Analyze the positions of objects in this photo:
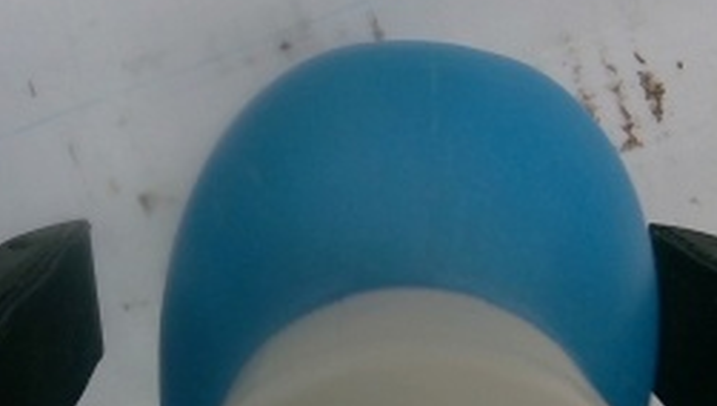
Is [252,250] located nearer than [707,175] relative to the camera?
Yes

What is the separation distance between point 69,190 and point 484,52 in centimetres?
18.0

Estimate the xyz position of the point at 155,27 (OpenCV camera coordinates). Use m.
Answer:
(-0.071, -0.062, 0.212)

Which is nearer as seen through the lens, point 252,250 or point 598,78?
point 252,250

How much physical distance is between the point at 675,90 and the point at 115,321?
0.716 feet

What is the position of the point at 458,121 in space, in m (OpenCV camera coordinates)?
(0.013, -0.010, 0.081)

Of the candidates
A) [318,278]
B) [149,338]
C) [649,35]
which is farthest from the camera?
[149,338]

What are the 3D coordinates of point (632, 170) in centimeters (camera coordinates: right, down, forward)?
(9.4, -1.1, 22.3)

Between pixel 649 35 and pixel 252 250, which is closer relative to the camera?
pixel 252 250

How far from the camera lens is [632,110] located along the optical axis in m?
0.219

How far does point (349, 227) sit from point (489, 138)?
0.88 inches

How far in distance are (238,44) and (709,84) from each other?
159 mm

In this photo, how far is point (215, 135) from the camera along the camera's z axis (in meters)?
0.220

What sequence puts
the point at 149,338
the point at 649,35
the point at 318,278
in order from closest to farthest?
the point at 318,278
the point at 649,35
the point at 149,338

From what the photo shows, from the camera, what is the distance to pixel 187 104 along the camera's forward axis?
0.218 metres

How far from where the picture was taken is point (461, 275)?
0.237 feet

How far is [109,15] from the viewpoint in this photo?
0.692 ft

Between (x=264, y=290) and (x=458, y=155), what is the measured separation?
0.095 ft

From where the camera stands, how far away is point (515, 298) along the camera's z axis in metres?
0.073

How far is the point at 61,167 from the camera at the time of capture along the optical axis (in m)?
0.222

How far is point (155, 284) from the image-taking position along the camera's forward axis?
0.232 meters

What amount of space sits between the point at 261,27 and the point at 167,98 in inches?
1.66

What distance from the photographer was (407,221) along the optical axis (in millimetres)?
74
